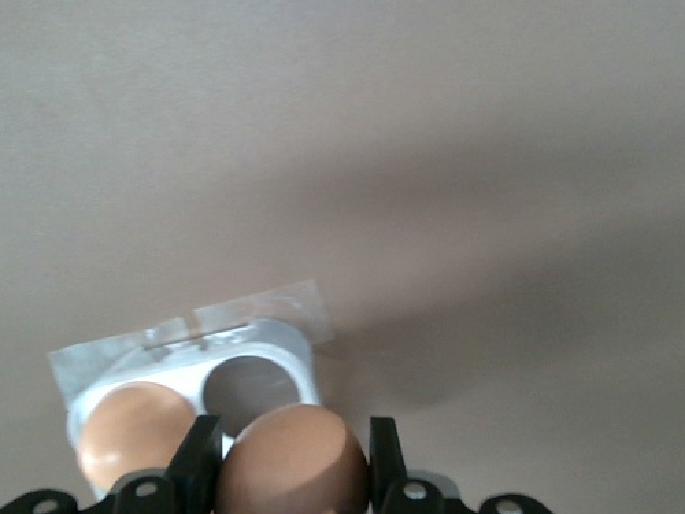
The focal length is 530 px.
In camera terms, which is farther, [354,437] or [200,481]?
[354,437]

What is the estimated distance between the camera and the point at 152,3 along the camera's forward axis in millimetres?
206

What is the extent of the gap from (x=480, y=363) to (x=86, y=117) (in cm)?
20.3

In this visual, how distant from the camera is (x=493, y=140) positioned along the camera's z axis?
220mm

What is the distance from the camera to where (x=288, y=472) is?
0.469 feet

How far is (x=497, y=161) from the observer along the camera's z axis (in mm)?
222

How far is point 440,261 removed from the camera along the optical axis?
233 mm

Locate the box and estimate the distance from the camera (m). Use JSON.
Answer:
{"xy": [171, 359], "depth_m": 0.223}

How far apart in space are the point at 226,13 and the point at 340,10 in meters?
0.04

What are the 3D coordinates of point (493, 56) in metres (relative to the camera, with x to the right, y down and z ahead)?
(0.060, -0.080, 0.212)

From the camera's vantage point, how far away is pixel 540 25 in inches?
8.22

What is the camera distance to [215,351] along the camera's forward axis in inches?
8.58

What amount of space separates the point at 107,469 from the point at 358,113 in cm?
17.2

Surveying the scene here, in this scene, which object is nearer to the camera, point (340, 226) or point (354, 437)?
point (354, 437)

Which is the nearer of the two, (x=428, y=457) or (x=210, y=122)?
(x=210, y=122)

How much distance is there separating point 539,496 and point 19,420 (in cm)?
25.7

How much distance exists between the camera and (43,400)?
0.25 m

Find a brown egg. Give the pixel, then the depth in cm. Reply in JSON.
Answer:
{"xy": [293, 491], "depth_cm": 14.0}

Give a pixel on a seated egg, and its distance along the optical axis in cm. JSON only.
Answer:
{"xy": [130, 431], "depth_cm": 20.4}

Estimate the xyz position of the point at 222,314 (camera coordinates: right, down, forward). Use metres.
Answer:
(-0.054, 0.026, 0.240)
